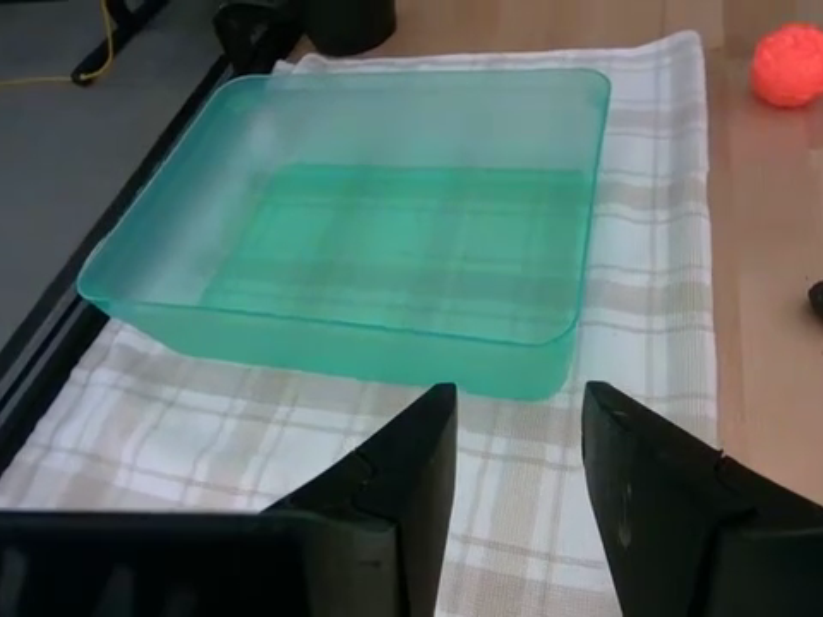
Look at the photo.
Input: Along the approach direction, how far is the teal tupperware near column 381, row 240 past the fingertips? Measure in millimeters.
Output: ~252 millimetres
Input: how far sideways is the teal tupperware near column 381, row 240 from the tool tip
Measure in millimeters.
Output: 68 millimetres to the left
